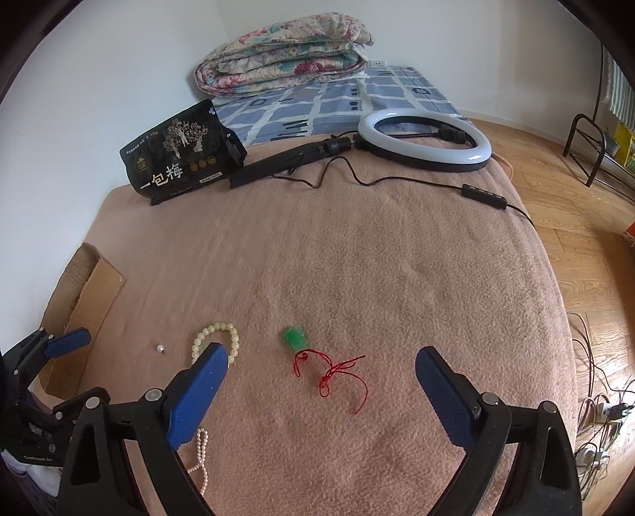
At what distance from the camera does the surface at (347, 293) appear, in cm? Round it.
Approximately 23 cm.
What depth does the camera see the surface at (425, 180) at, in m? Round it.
0.31 m or so.
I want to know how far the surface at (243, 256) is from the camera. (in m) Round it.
Approximately 0.28 m.
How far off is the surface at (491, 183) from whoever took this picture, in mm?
The camera is 287 mm from the surface at (491, 183).
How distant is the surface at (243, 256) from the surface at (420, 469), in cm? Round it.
29 cm or so.
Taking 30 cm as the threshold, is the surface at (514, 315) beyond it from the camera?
No.
